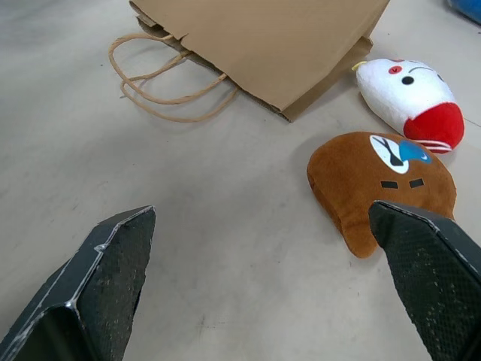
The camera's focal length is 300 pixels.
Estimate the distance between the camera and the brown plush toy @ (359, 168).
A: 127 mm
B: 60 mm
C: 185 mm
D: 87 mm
C
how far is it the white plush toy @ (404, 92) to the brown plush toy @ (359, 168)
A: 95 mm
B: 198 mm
A
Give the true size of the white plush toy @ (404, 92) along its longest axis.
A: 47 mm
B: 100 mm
B
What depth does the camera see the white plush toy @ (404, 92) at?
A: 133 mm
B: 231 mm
B
